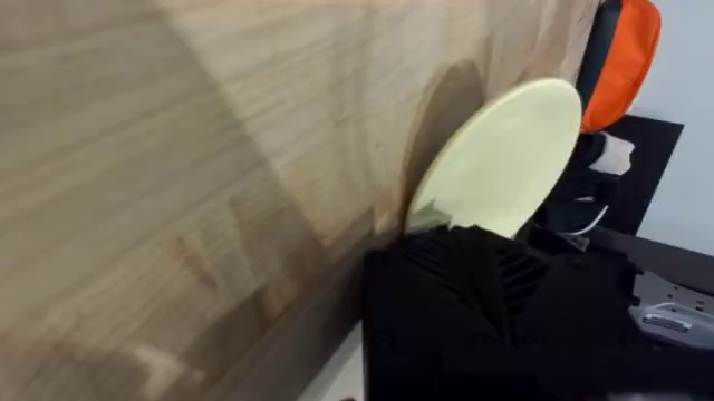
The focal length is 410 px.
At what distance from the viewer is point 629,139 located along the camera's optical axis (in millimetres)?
2118

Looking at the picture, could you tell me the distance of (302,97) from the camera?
0.332 feet

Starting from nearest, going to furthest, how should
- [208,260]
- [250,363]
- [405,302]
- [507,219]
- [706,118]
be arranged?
[208,260], [250,363], [405,302], [507,219], [706,118]

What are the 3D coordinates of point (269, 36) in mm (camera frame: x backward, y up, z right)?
(-86, 36, -18)

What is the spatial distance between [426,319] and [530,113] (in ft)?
0.35

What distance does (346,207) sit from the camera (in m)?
0.14

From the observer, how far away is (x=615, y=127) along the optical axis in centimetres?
211.4

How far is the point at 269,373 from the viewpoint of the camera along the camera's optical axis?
124 millimetres

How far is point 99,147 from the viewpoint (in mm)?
63

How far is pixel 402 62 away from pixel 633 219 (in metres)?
2.67

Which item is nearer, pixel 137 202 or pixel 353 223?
pixel 137 202

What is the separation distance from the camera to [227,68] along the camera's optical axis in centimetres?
7.9

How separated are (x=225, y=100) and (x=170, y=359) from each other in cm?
5.7

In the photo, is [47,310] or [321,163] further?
[321,163]

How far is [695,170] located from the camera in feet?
6.89

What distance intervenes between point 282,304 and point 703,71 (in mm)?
2556

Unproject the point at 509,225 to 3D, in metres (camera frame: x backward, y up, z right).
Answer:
(-0.216, -0.011, 0.083)

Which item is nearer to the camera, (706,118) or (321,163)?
(321,163)

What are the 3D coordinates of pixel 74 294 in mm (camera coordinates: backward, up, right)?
(-66, -15, -46)

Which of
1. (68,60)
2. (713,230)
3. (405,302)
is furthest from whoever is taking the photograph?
(713,230)

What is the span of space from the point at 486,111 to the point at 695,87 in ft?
8.09

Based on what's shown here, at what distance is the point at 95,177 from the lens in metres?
0.06

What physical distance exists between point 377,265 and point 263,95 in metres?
0.08
